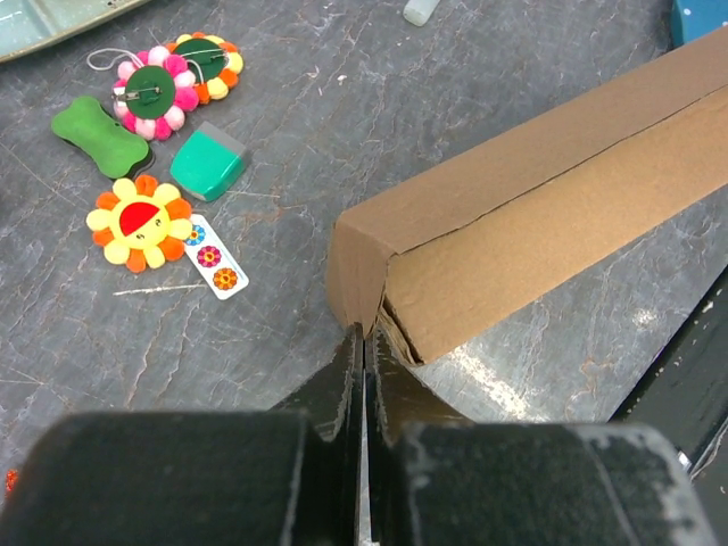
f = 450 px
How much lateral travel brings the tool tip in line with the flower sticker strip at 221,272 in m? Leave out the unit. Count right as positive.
-0.110

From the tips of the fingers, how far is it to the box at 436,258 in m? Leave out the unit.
0.039

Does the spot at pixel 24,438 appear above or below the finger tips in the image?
below

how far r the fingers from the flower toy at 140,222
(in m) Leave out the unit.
0.243

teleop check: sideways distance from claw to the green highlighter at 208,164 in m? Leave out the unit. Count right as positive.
-0.120

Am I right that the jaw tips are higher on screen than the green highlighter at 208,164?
no

